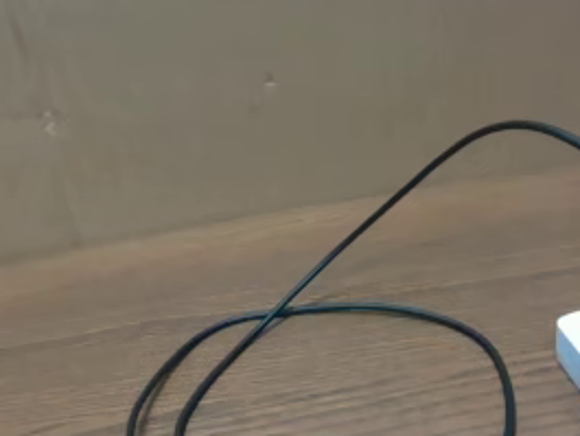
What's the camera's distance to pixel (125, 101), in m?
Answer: 0.593 meters
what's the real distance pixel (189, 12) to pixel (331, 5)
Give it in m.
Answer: 0.113 meters
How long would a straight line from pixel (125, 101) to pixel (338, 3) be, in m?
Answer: 0.190 meters
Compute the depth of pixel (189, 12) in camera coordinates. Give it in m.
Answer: 0.569 meters
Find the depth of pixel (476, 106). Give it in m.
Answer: 0.617 meters
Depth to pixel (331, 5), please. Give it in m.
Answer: 0.576 meters
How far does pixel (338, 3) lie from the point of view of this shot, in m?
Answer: 0.576 meters
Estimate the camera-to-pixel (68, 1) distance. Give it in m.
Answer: 0.558 meters
